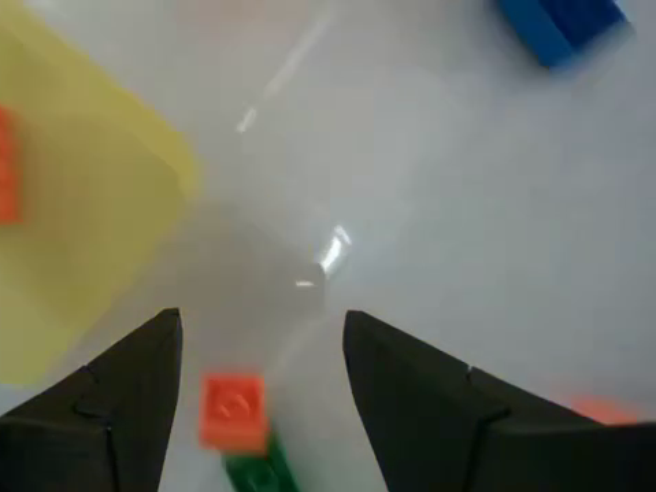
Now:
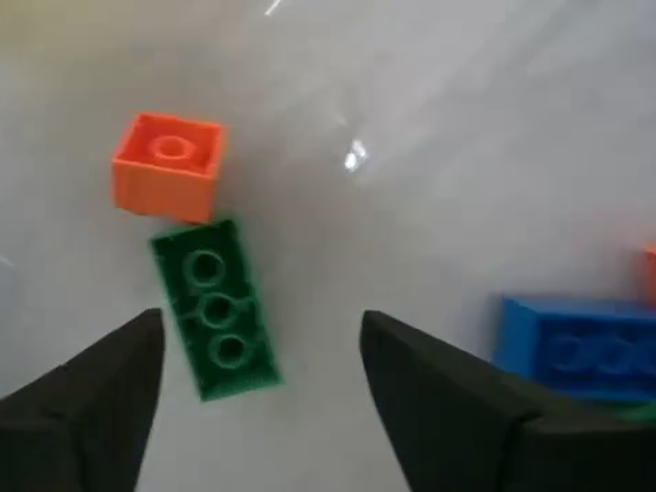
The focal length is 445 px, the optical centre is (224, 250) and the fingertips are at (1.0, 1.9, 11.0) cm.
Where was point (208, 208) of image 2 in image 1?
[264, 445]
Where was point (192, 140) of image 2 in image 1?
[245, 396]
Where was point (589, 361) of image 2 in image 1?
out of view
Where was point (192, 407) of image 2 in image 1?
out of view
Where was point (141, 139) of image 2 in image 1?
[213, 401]
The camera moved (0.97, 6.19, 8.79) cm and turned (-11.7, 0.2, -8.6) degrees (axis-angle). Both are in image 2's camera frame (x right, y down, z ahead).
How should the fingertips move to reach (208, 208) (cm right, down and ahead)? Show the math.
Match in image 1: (264, 445)
Lens distortion: small
Without the rotation = (264, 445) rotated by (11.7, -0.2, 8.6) degrees = (239, 348)
Shift in y = 348 - 208 = 140 px
Pixels from centre = 348 - 250 = 98 px
Depth = (focal length * move down - pixels from centre * move ahead) / shift = (445 * 6.19 - 98 * 8.79) / 140 = (2754.55 - 861.42) / 140 = 1893.13 / 140 = 13.5 cm
Right of the camera = (x - centre x) * depth / focal length = (208 - 224) * 13.5 / 445 = -0.5 cm
Down from the camera = (y - centre y) * depth / focal length = (208 - 250) * 13.5 / 445 = -1.3 cm
Offset = (right, down, depth) - fingertips = (-0.5, -1.3, 13.5) - (1.0, 1.9, 11.0) = (-1.5, -3.2, 2.5) cm
Between the fingers? no
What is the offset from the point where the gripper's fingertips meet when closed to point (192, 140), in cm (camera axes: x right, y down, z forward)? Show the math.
Match in image 1: (245, 396)
Lens distortion: small
Without the rotation = (245, 396) rotated by (11.7, -0.2, 8.6) degrees = (228, 302)
Shift in y = 302 - 140 = 162 px
Pixels from centre = 302 - 250 = 52 px
Depth = (focal length * move down - pixels from centre * move ahead) / shift = (445 * 6.19 - 52 * 8.79) / 162 = (2754.55 - 457.08) / 162 = 2297.47 / 162 = 14.2 cm
Right of the camera = (x - centre x) * depth / focal length = (192 - 224) * 14.2 / 445 = -1.0 cm
Down from the camera = (y - centre y) * depth / focal length = (140 - 250) * 14.2 / 445 = -3.5 cm
Offset = (right, down, depth) - fingertips = (-1.0, -3.5, 14.2) - (1.0, 1.9, 11.0) = (-2.0, -5.4, 3.2) cm
Between the fingers? no
